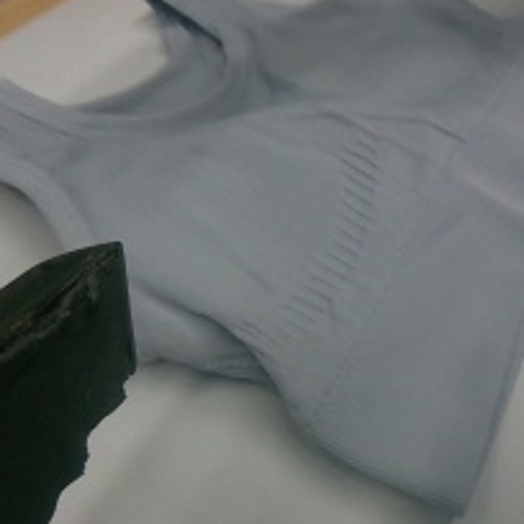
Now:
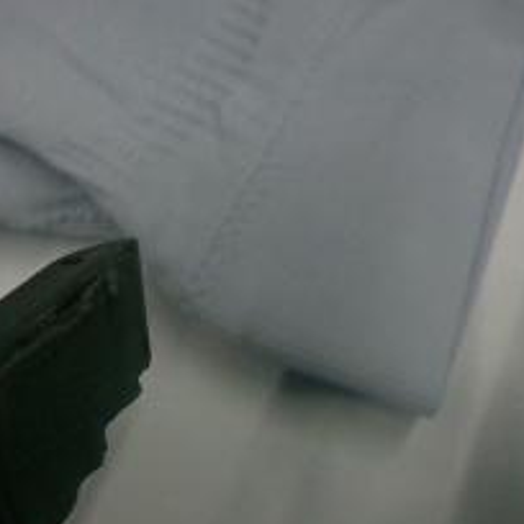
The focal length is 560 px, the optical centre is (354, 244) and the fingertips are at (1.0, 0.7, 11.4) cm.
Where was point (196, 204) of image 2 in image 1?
[317, 364]
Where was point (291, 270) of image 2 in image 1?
[375, 412]
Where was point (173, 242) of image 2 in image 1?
[302, 389]
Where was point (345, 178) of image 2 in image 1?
[411, 351]
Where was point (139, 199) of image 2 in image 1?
[284, 359]
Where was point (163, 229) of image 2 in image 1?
[296, 380]
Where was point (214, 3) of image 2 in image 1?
[331, 231]
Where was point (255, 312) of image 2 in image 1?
[351, 437]
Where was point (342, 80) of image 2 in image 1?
[411, 285]
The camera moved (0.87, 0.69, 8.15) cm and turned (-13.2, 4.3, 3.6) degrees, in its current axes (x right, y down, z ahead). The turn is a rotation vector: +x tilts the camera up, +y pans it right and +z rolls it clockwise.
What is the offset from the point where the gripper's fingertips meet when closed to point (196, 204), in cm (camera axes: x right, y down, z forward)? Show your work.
Same point in image 1: (317, 364)
Lens distortion: small
With the camera's turn undone = (317, 364) rotated by (13.2, -4.3, -3.6) degrees = (279, 237)
Disparity in x = 279 - 196 = 83 px
Pixels from centre = 279 - 354 = -75 px
Depth = (focal length × move right - pixels from centre × move ahead) / disparity = (560 × 0.87 - (-75) × 8.15) / 83 = (487.2 - (-611.25)) / 83 = 1098.45 / 83 = 13.2 cm
Right of the camera = (x - centre x) × depth / focal length = (196 - 354) × 13.2 / 560 = -3.7 cm
Down from the camera = (y - centre y) × depth / focal length = (204 - 244) × 13.2 / 560 = -0.9 cm
Offset = (right, down, depth) - fingertips = (-3.7, -0.9, 13.2) - (1.0, 0.7, 11.4) = (-4.7, -1.6, 1.8) cm
Between the fingers? no
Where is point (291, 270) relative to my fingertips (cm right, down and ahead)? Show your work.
Same point in image 1: (375, 412)
Lens distortion: small
With the camera's turn undone = (375, 412) rotated by (13.2, -4.3, -3.6) degrees = (339, 278)
Disparity in x = 339 - 291 = 48 px
Pixels from centre = 339 - 354 = -15 px
Depth = (focal length × move right - pixels from centre × move ahead) / disparity = (560 × 0.87 - (-15) × 8.15) / 48 = (487.2 - (-122.25)) / 48 = 609.45 / 48 = 12.7 cm
Right of the camera = (x - centre x) × depth / focal length = (291 - 354) × 12.7 / 560 = -1.4 cm
Down from the camera = (y - centre y) × depth / focal length = (270 - 244) × 12.7 / 560 = 0.6 cm
Offset = (right, down, depth) - fingertips = (-1.4, 0.6, 12.7) - (1.0, 0.7, 11.4) = (-2.4, -0.1, 1.3) cm
Between the fingers? maybe
